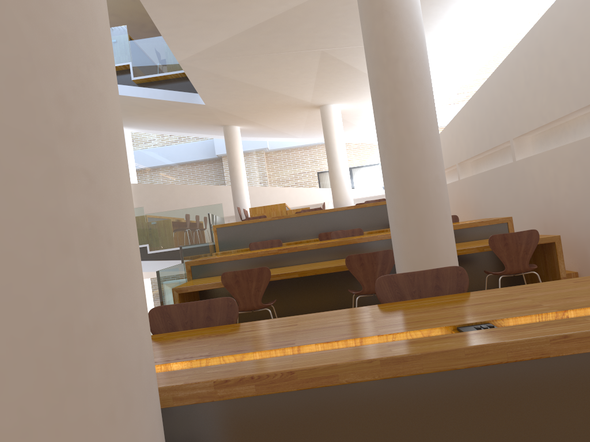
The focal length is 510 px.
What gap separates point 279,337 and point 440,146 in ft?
7.77

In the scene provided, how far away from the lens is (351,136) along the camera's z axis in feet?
47.1

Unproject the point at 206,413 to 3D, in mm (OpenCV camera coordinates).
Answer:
(-207, 452, 1198)

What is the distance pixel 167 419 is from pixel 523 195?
18.1 feet

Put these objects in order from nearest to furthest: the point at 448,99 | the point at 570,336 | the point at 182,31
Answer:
the point at 570,336
the point at 182,31
the point at 448,99

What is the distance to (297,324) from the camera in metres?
1.74

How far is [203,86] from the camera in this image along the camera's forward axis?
28.8ft

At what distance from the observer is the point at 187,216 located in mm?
10397

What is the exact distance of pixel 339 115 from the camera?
35.0 feet

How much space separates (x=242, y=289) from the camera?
3.95 meters

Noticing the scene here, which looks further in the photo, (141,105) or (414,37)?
(141,105)

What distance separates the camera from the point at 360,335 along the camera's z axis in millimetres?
1440

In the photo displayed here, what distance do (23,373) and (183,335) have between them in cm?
109

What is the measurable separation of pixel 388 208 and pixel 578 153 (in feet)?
7.11

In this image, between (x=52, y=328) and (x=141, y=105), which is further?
(x=141, y=105)

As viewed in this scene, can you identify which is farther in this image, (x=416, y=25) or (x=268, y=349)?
(x=416, y=25)

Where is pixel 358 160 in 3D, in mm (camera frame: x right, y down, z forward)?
(1855, -1787, 15023)

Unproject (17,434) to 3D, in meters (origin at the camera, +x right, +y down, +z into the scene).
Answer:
(-0.41, 0.32, 0.76)

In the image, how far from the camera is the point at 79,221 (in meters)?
0.84

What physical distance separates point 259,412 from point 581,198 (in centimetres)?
439

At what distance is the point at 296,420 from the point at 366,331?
38 centimetres

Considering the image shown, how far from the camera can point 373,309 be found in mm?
1828

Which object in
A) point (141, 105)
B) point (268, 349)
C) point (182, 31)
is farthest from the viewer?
point (141, 105)
